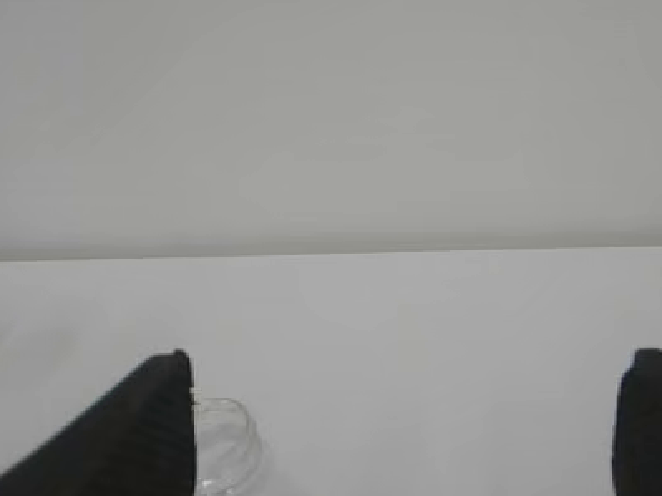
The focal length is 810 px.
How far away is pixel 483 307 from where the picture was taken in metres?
0.54

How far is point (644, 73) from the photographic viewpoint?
50.4cm

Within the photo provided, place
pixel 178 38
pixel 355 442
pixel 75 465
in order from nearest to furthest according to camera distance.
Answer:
pixel 75 465 < pixel 355 442 < pixel 178 38

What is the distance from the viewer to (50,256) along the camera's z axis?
28.47 inches

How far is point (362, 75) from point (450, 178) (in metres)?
0.10

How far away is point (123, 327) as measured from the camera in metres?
0.61

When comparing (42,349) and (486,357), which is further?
(42,349)

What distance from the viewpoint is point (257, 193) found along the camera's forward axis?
0.63 metres

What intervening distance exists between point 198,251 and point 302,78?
0.630 ft

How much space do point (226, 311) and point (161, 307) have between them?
0.05 meters

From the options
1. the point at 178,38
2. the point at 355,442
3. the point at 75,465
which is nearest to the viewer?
the point at 75,465

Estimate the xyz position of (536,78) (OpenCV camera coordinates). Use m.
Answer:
(0.135, -0.112, 0.524)

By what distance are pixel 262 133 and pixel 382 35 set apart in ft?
0.40

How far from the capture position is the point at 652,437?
101mm

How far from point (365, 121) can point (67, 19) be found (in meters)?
0.22

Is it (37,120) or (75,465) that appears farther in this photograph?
(37,120)

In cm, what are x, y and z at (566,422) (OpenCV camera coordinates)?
(12.9, 9.6, 44.3)

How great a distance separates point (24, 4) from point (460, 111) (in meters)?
0.31

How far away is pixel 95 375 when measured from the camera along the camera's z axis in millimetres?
570

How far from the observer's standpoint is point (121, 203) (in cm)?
67.0

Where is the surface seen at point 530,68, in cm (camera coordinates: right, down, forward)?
(13.0, -11.7, 52.0)

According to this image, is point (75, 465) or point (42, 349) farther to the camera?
point (42, 349)

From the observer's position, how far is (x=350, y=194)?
24.17 inches
